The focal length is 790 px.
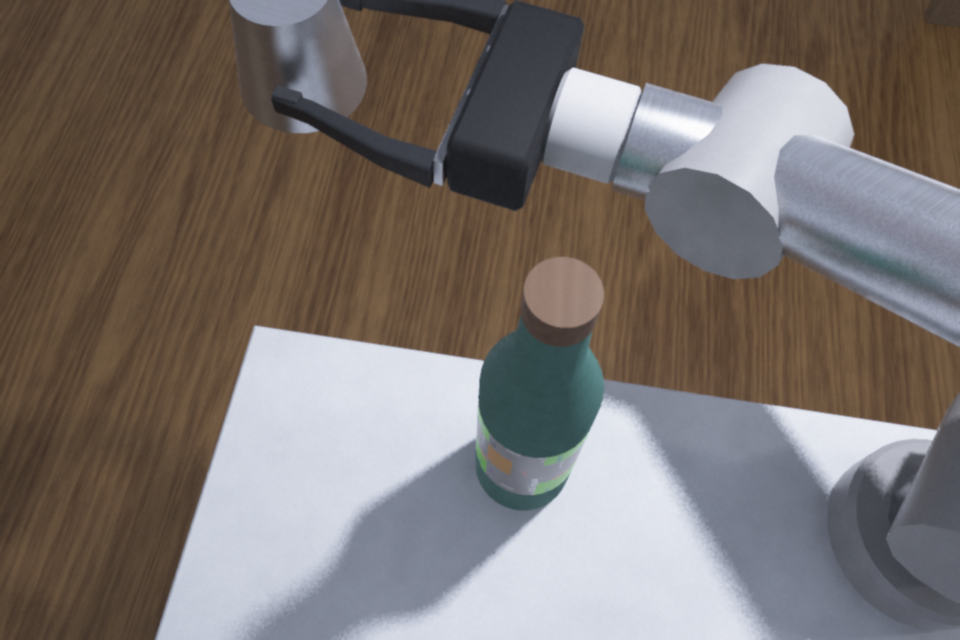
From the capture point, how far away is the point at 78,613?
128.6 cm

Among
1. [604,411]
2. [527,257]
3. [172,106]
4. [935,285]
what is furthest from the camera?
[172,106]

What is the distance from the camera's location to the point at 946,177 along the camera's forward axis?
170.5 cm

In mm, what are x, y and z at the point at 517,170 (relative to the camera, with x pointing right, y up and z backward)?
(20, 79, -421)

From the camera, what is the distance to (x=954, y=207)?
0.35 m

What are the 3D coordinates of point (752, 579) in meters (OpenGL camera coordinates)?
(0.163, -0.155, -0.475)

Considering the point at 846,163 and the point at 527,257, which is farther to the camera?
the point at 527,257

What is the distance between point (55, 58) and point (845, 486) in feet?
6.27

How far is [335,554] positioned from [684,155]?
0.31 m

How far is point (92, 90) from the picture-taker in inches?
69.48

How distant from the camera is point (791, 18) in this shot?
190.4cm

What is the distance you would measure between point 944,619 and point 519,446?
0.27 metres

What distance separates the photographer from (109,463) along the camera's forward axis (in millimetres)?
1395

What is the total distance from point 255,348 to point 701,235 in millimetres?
298

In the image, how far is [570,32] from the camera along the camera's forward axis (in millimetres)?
456

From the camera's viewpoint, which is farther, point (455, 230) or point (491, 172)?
point (455, 230)

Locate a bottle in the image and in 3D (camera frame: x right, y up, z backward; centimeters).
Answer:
(540, 388), at (2.6, -2.9, -34.0)

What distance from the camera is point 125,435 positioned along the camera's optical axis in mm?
1418
